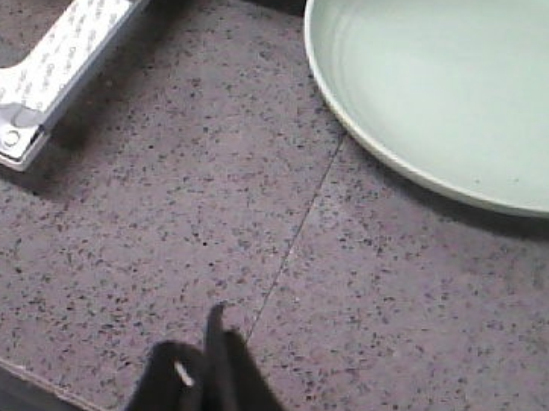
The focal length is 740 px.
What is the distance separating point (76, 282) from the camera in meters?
0.308

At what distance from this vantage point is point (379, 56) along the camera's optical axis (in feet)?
1.249

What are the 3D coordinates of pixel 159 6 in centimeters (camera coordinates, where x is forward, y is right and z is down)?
(40.1, -6.2, -10.8)

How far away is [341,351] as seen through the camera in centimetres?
30.0

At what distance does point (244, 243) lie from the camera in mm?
324

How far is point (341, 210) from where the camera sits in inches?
13.22

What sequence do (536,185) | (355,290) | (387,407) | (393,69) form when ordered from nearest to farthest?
1. (387,407)
2. (355,290)
3. (536,185)
4. (393,69)

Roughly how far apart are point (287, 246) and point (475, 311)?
7.9cm

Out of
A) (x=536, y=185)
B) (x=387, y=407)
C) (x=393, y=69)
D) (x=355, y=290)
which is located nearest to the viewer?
(x=387, y=407)

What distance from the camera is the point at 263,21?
0.398 metres

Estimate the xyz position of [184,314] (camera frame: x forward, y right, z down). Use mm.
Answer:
(303, -37, 45)

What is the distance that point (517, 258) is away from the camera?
12.87 inches

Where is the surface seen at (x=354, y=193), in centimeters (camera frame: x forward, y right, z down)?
(34.1, 3.5, -0.5)

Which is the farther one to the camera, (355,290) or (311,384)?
(355,290)

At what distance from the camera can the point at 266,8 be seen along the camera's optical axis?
0.404 m

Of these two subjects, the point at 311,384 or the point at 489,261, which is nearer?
the point at 311,384

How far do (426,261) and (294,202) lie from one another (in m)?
0.061

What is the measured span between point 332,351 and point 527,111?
153 mm

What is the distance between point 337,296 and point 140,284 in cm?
8.2

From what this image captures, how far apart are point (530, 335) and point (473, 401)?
0.122 feet

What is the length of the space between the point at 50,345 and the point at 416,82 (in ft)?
0.693

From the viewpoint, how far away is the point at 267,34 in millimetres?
393
